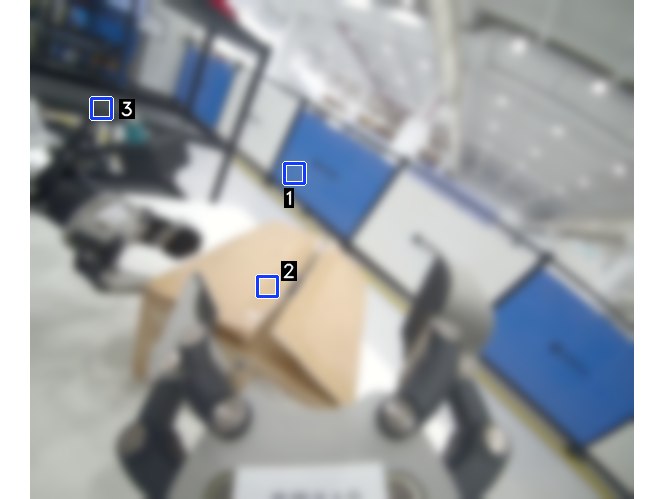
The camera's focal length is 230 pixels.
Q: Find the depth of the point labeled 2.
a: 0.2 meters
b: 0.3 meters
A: b
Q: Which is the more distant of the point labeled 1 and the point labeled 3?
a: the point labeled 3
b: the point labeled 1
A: b
